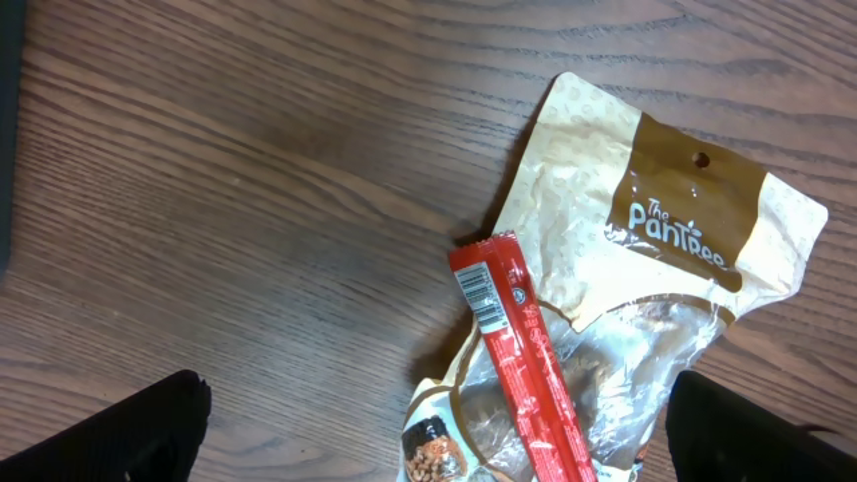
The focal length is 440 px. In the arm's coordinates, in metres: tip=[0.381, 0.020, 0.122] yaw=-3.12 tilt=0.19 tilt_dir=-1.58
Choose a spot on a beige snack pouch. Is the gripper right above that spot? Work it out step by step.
Beige snack pouch: pixel (667, 234)
Going straight down, the gripper lands at: (427, 243)
Offset right in the image ≈ 0.106 m
Offset up in the image ≈ 0.012 m
Image right, in the arm's axes = (cos(yaw), sin(yaw)) = (cos(-3.12), sin(-3.12)) = (-1.000, -0.022)
Image up, in the arm's axes = (-sin(yaw), cos(yaw)) = (0.022, -1.000)
Move = offset right * image right + offset up * image up = 0.106 * (-1.000, -0.022) + 0.012 * (0.022, -1.000) = (-0.106, -0.014) m
Goal = tip + move = (0.381, 0.020) + (-0.106, -0.014) = (0.275, 0.006) m
Length of the move = sqrt((-0.106)^2 + (-0.014)^2) = 0.107 m
Lined up (within 0.02 m)? 0.107 >= 0.02, so no
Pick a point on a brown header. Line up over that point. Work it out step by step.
Brown header: pixel (686, 198)
Going straight down, the gripper lands at: (427, 243)
Offset right in the image ≈ 0.116 m
Offset up in the image ≈ 0.028 m
Image right, in the arm's axes = (cos(yaw), sin(yaw)) = (cos(-3.12), sin(-3.12)) = (-1.000, -0.022)
Image up, in the arm's axes = (-sin(yaw), cos(yaw)) = (0.022, -1.000)
Move = offset right * image right + offset up * image up = 0.116 * (-1.000, -0.022) + 0.028 * (0.022, -1.000) = (-0.115, -0.031) m
Goal = tip + move = (0.381, 0.020) + (-0.115, -0.031) = (0.266, -0.011) m
Length of the move = sqrt((-0.115)^2 + (-0.031)^2) = 0.119 m
Lined up before the move (within 0.02 m)? 0.119 >= 0.02, so no
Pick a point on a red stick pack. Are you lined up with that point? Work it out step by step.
Red stick pack: pixel (489, 267)
Going straight down, the gripper lands at: (427, 243)
Offset right in the image ≈ 0.029 m
Offset up in the image ≈ -0.006 m
Image right, in the arm's axes = (cos(yaw), sin(yaw)) = (cos(-3.12), sin(-3.12)) = (-1.000, -0.022)
Image up, in the arm's axes = (-sin(yaw), cos(yaw)) = (0.022, -1.000)
Move = offset right * image right + offset up * image up = 0.029 * (-1.000, -0.022) + (-0.006) * (0.022, -1.000) = (-0.029, 0.005) m
Goal = tip + move = (0.381, 0.020) + (-0.029, 0.005) = (0.352, 0.025) m
Length of the move = sqrt((-0.029)^2 + 0.005^2) = 0.029 m
Lined up (within 0.02 m)? 0.029 >= 0.02, so no
